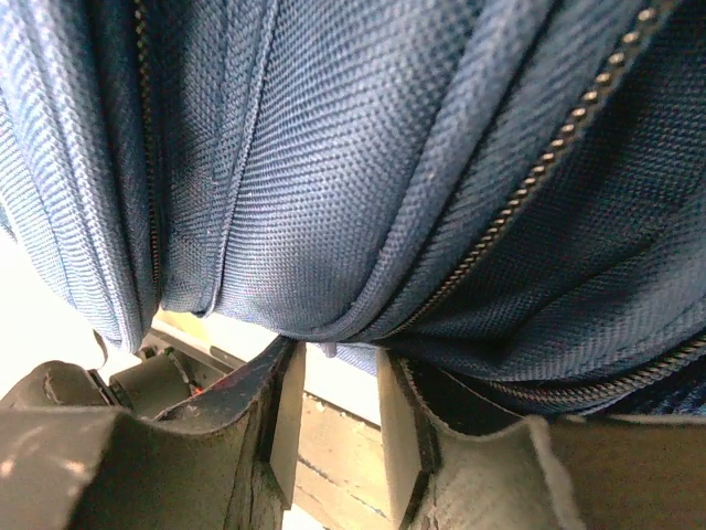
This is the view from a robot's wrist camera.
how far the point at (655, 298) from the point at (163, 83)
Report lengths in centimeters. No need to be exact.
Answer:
9cm.
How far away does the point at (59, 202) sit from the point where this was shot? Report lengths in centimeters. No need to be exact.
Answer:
8cm.
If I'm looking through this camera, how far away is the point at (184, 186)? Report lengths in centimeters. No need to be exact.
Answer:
9cm.
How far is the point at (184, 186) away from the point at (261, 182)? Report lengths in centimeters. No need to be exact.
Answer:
2cm.
